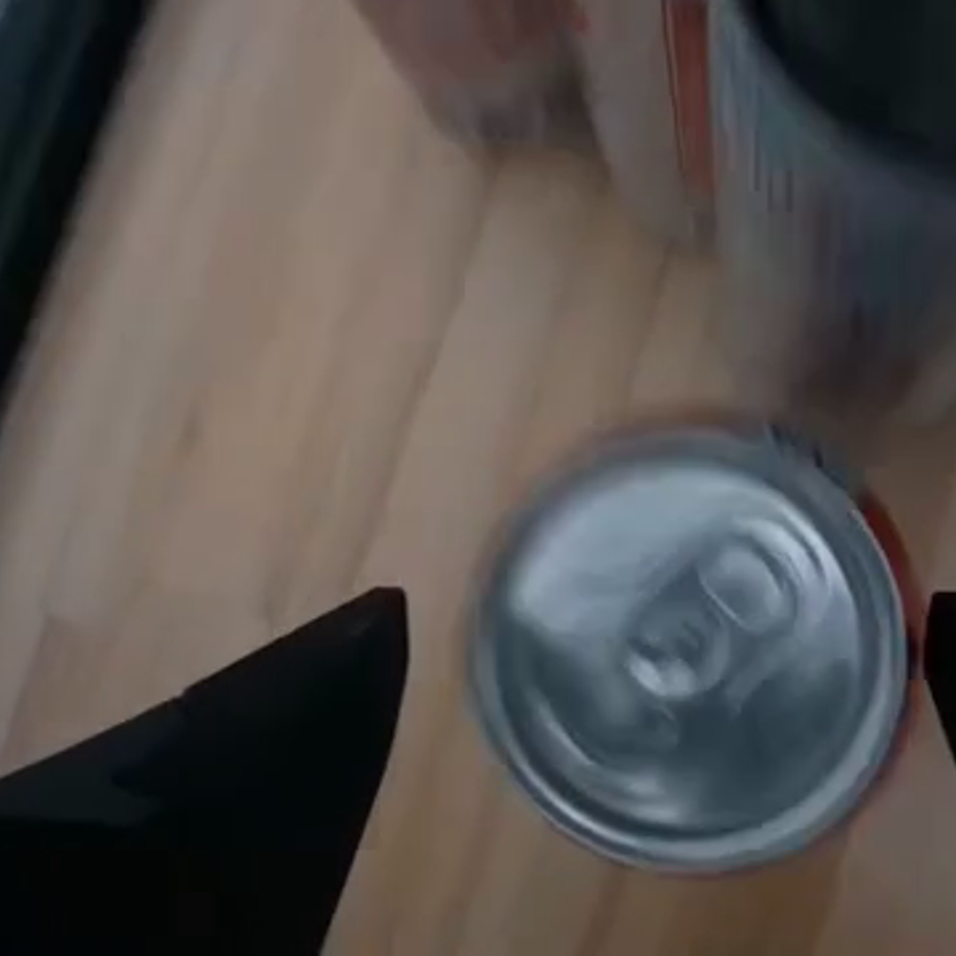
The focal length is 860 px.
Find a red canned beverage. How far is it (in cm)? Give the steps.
Location: (694, 649)
Endpoints: (471, 647), (917, 647)
Apparent size = 917 - 471 = 446 px
True size ~ 5.5 cm
Depth = focal length * true size / apparent size = 860 * 5.5 / 446 = 10.6 cm
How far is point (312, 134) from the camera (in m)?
0.26
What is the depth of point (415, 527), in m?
0.23
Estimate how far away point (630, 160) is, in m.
0.20
